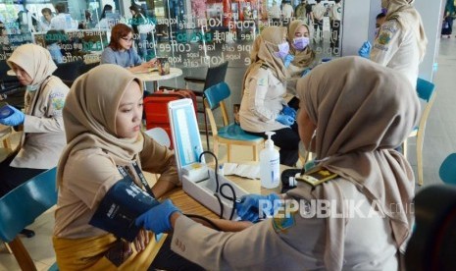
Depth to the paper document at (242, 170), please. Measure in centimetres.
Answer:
217.6
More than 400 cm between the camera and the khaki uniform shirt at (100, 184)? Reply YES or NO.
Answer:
NO
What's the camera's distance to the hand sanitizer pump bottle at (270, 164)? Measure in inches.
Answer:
80.9
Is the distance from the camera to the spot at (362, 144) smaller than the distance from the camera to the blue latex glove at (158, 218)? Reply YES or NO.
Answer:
YES
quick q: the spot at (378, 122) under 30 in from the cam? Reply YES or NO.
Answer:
NO
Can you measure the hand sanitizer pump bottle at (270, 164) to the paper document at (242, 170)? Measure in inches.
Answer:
6.2
